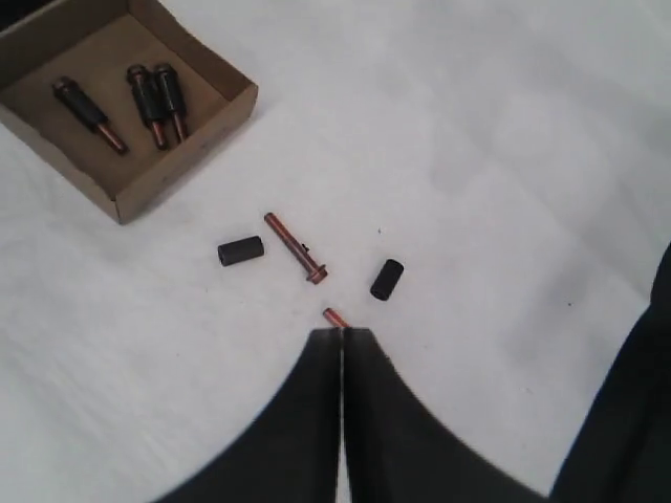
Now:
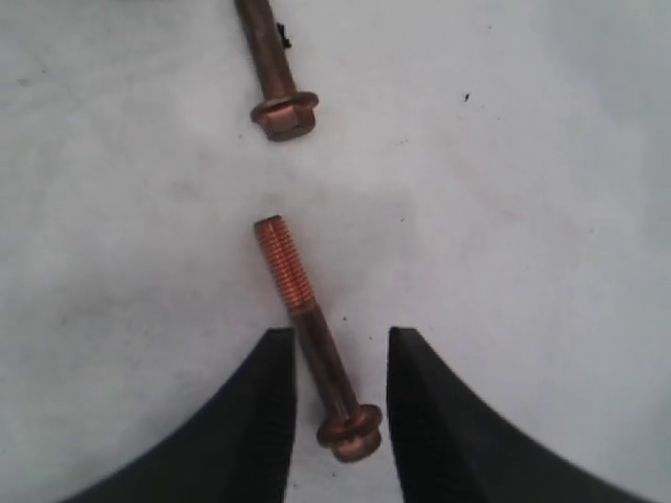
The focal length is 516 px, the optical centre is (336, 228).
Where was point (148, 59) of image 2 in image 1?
[270, 278]
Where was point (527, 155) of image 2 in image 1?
[413, 240]
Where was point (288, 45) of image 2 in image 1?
[308, 249]
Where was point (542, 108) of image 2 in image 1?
[411, 218]
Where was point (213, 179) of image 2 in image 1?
[303, 305]
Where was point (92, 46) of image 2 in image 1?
[254, 282]
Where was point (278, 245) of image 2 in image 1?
[332, 318]
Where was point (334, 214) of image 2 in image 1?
[347, 298]
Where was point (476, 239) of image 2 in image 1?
[404, 283]
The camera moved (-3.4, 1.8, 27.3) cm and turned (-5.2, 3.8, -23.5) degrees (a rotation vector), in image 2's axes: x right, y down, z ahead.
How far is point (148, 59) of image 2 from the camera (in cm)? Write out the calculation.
Same point in image 1: (270, 278)
Lens distortion: small
Without the rotation = (270, 278) rotated by (5.2, -3.8, 23.5) degrees = (231, 195)
Parallax in y = 195 − 59 = 136 px
Pixels from centre = 195 − 228 = -33 px
Depth = (focal length × move down − pixels from centre × move ahead) ÷ parallax = (516 × 1.8 − (-33) × 27.3) ÷ 136 = (928.8 − (-900.9)) ÷ 136 = 1829.7 ÷ 136 = 13.5 cm
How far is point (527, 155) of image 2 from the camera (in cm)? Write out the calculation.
Same point in image 1: (413, 240)
Lens distortion: small
Without the rotation = (413, 240) rotated by (5.2, -3.8, 23.5) degrees = (378, 217)
Parallax in x = 378 − 527 = -149 px
Pixels from centre = 378 − 336 = 42 px
Depth = (focal length × move right − pixels from centre × move ahead) ÷ parallax = (516 × (-3.4) − 42 × 27.3) ÷ (-149) = (-1754.4 − 1146.6) ÷ (-149) = -2901 ÷ (-149) = 19.5 cm
